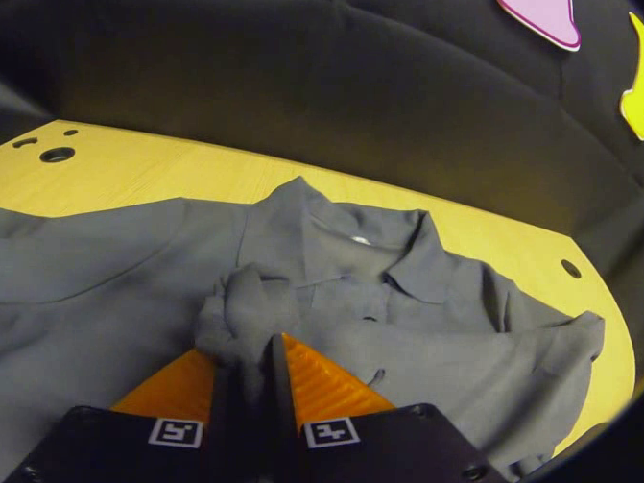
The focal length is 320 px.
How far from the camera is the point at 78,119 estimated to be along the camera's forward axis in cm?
36.2

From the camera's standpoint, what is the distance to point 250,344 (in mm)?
127

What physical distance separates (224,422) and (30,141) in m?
0.533

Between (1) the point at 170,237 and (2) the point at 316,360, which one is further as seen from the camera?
(1) the point at 170,237

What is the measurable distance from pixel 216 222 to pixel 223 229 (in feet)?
0.039

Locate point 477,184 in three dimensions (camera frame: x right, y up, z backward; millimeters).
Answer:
(253, 91, -441)

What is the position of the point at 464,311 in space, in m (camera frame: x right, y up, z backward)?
(0.140, -0.078, -0.270)

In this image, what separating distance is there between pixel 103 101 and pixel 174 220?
295 millimetres

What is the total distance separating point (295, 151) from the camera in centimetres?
41.5

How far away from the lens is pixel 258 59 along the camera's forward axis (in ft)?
0.963

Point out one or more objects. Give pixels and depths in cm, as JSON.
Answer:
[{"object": "shirt", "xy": [61, 296], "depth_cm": 15.0}, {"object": "desk", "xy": [167, 171], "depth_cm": 33.1}]

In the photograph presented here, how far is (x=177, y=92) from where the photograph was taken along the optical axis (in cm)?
32.9

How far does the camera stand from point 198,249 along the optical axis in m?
0.242

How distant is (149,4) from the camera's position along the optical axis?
211mm

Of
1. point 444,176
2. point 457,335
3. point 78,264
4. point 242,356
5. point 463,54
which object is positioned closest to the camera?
point 242,356

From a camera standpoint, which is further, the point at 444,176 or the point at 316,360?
the point at 444,176

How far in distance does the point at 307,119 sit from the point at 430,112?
0.534 ft

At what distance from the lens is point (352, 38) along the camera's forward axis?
0.273m
